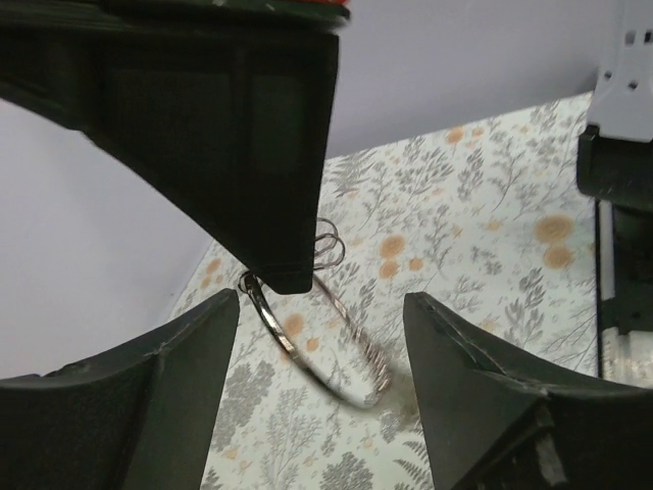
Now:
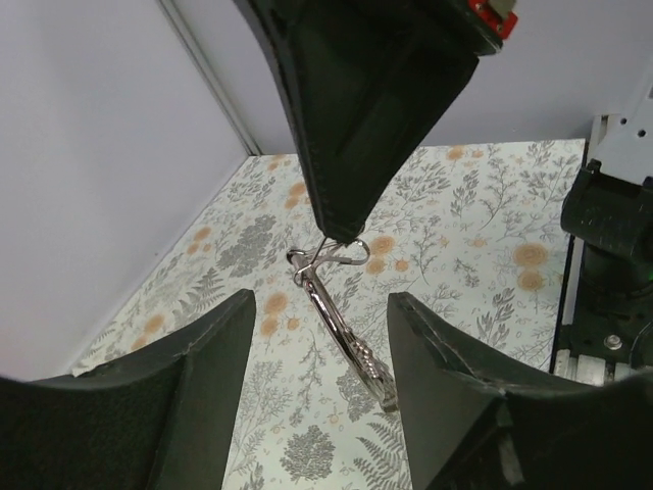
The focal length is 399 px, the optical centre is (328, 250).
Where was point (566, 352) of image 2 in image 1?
[614, 330]
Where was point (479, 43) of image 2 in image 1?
moved
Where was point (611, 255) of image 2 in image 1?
[645, 213]
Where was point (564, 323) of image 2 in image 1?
[605, 297]
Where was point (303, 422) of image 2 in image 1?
[336, 450]
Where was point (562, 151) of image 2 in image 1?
[569, 110]
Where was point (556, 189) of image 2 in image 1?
[569, 152]
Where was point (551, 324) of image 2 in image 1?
[590, 301]
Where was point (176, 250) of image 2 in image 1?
[190, 287]
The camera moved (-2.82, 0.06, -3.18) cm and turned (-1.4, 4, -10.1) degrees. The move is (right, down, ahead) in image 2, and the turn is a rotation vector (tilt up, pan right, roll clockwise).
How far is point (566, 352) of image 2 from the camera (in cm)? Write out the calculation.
Same point in image 1: (614, 330)
Lens distortion: small
Corrected for the turn = (614, 330) rotated by (1.4, -4, 10.1) degrees = (556, 361)
Parallax in x = 556 − 566 = -10 px
Pixels from centre = 556 − 328 = 228 px
Depth = (focal length × move right − pixels from centre × move ahead) / parallax = (399 × (-2.82) − 228 × (-3.18)) / (-10) = (-1125.18 − (-725.04)) / (-10) = -400.14 / (-10) = 40.0 cm
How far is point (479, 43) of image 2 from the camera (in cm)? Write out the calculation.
Same point in image 1: it moved, so can't triangulate
Depth ≈ 12.2 cm
